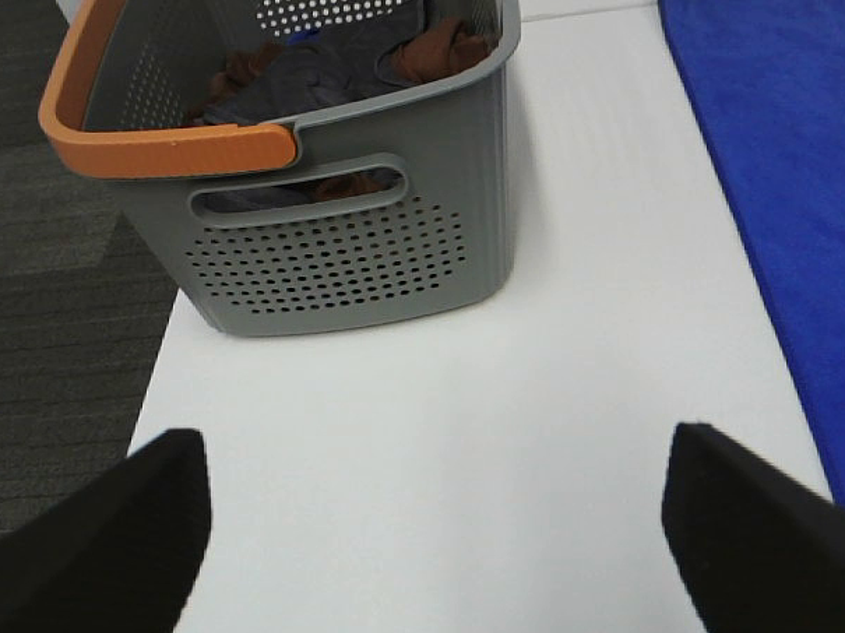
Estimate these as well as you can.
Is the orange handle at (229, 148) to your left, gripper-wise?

yes

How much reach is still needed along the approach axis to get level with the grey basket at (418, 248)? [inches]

The grey basket at (418, 248): 12.2 in.

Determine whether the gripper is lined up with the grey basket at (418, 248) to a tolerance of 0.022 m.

no

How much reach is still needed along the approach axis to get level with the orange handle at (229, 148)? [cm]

Estimated 24.5 cm.

